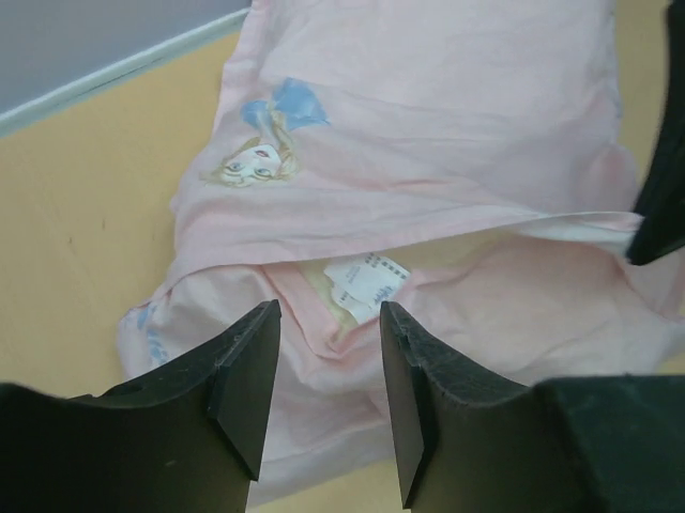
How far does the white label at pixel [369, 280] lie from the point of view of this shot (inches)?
11.0 in
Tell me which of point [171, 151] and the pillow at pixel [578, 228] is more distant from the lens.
Point [171, 151]
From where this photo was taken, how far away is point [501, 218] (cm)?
22.7 cm
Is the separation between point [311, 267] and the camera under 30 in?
Yes
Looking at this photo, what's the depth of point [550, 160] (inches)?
15.1 in
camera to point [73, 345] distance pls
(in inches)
14.1 in
